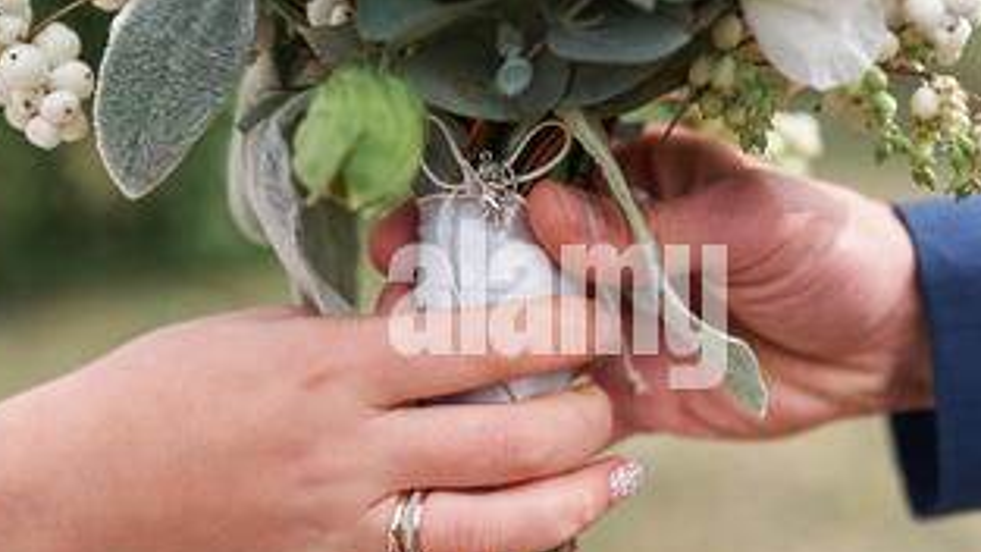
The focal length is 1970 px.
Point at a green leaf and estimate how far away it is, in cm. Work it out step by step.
Position in the image: (659, 283)
Edge pixels: (565, 111), (756, 415)
Apparent size = √((756 − 565)² + (415 − 111)²) = 359 px
Actual size ≈ 8.4 cm
Distance from the camera = focal length × actual size ÷ apparent size = 1970 × 8.4 ÷ 359 = 46.1 cm
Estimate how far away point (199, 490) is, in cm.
50.0
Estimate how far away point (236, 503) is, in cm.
50.1
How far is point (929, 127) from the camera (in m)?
0.444
